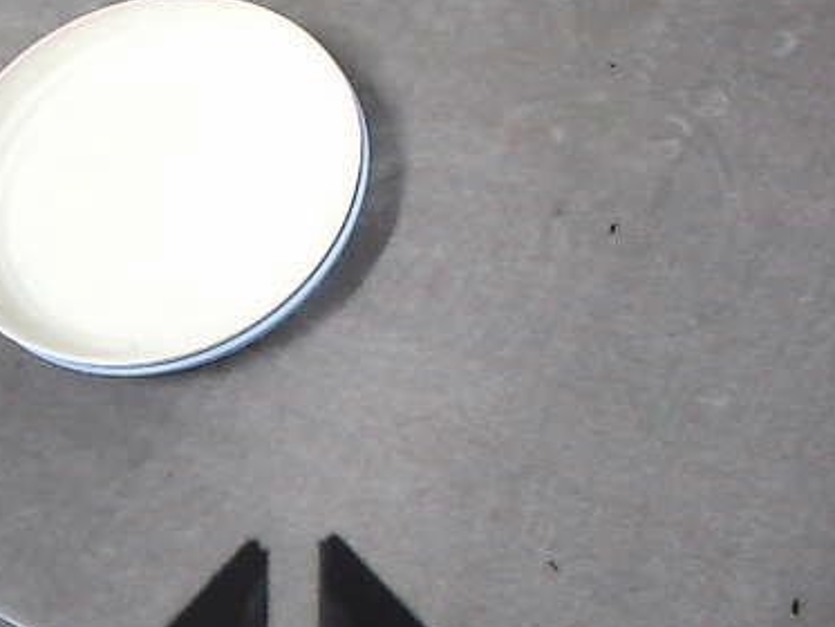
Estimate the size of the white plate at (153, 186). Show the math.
Actual span ≈ 19.7 cm
Opposite edges: (5, 332), (306, 31)
Span in pixels = √((306 - 5)² + (332 - 31)²) = 426 px
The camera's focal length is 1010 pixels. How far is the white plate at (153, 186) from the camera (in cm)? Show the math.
Distance = focal length · actual span / span in pixels = 1010 · 19.7 / 426 = 46.7 cm
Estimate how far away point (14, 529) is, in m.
0.438
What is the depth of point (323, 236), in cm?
44.5
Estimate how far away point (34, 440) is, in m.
0.457
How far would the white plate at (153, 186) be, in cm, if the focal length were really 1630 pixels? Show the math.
Distance = focal length · actual span / span in pixels = 1630 · 19.7 / 426 = 75.4 cm
